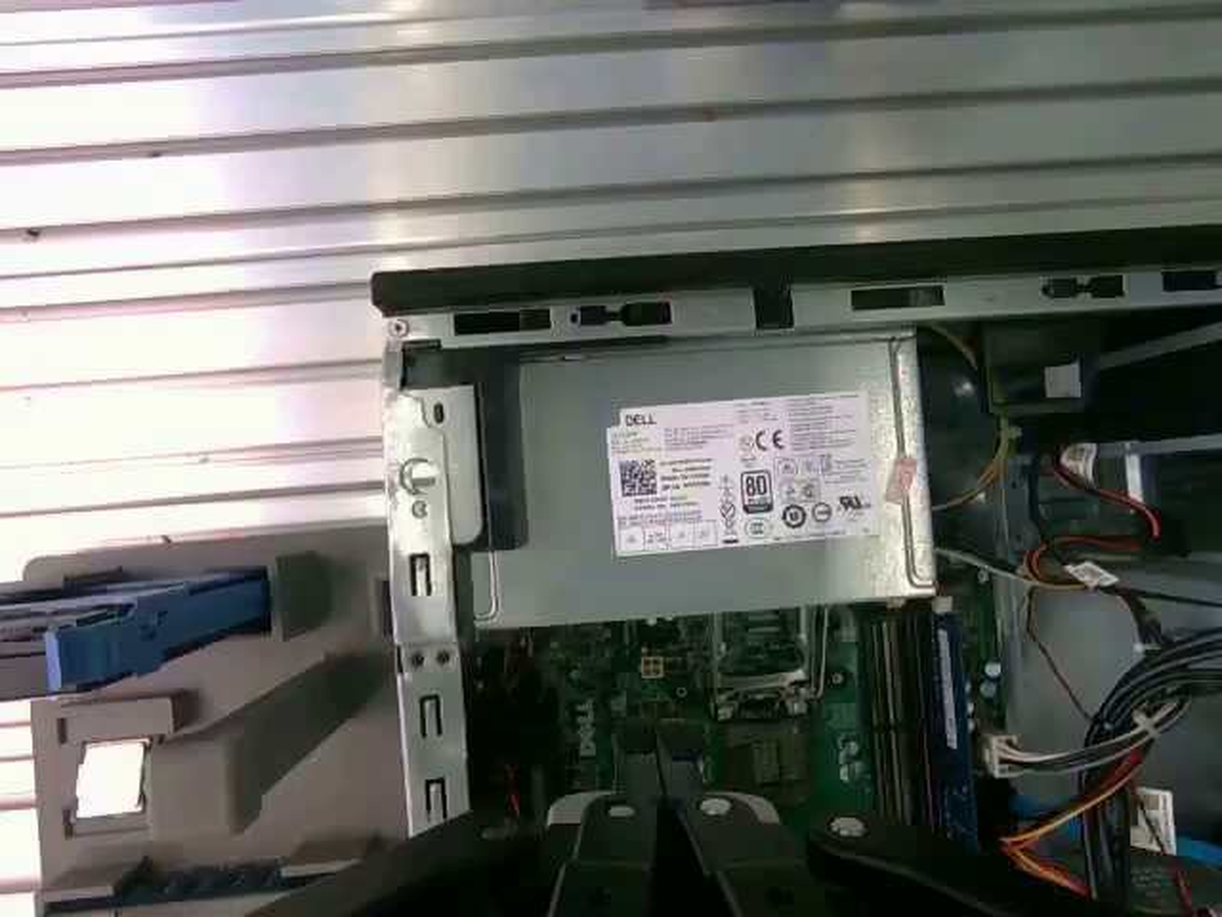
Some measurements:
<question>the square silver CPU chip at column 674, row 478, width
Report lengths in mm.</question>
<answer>about 78 millimeters</answer>
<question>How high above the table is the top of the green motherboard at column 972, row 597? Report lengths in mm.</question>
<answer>about 19 millimeters</answer>
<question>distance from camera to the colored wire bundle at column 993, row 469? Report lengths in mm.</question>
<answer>about 325 millimeters</answer>
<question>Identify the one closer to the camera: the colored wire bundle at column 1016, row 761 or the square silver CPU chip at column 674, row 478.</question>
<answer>the square silver CPU chip</answer>
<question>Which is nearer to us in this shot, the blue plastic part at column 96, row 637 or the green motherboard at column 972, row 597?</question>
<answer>the blue plastic part</answer>
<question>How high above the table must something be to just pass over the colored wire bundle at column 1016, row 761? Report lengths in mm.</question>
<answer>about 69 millimeters</answer>
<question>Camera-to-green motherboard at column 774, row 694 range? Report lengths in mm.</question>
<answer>about 353 millimeters</answer>
